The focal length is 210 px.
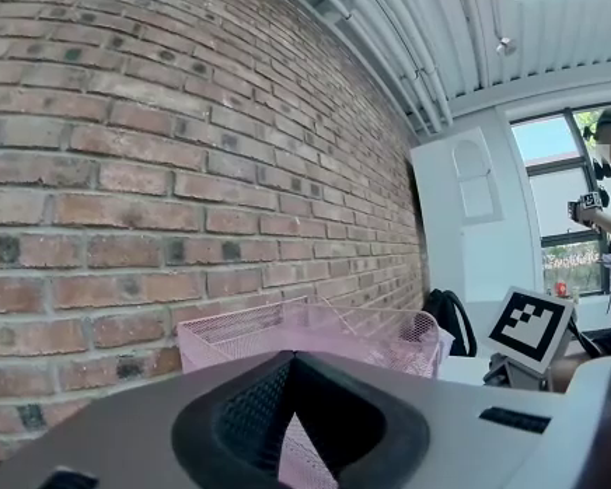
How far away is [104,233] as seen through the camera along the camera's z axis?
23.6 centimetres

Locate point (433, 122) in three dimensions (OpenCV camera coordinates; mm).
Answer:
(1437, -1364, 1977)

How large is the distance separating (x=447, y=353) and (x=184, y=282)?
0.579m

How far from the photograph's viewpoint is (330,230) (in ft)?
2.116

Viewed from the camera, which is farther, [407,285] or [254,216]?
[407,285]

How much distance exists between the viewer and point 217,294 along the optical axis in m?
0.361

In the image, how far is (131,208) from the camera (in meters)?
0.268

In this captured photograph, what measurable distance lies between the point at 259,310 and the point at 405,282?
39.31 inches

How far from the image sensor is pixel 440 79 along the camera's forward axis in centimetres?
177.5

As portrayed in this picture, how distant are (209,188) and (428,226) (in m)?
1.492

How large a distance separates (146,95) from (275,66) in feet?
1.468

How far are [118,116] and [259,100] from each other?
352mm

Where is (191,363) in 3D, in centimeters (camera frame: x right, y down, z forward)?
(-16.5, 17.3, 26.0)

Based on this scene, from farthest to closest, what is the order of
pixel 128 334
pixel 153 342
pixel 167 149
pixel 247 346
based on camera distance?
pixel 247 346, pixel 167 149, pixel 153 342, pixel 128 334

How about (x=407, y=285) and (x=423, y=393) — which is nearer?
(x=423, y=393)

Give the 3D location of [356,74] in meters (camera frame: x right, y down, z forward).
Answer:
(0.330, -1.079, 1.119)

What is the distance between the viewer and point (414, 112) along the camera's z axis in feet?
6.110

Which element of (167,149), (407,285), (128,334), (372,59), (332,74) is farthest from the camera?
(372,59)

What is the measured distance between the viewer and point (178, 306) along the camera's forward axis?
1.007 ft

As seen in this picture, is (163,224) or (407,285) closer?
(163,224)

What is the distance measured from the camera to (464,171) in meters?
1.233

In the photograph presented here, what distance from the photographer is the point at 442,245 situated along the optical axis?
1346 millimetres

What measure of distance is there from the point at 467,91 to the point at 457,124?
0.453 metres
